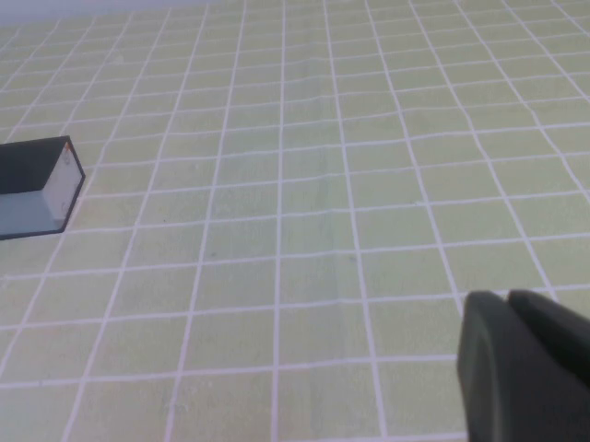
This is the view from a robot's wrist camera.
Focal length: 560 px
The distance from the camera to point (226, 187) comes out to 42.2 cm.
Point (347, 56) is at a depth of 57.4 cm.
The direct distance between point (402, 370) and point (571, 157) works out to 22.1 cm.
From the viewpoint of this photo, point (171, 165) is 45.5 cm away.
Judging by eye, point (571, 157) is 39.8 cm from the camera.
As the crow flies, point (347, 56) to point (567, 424) is 54.6 cm.
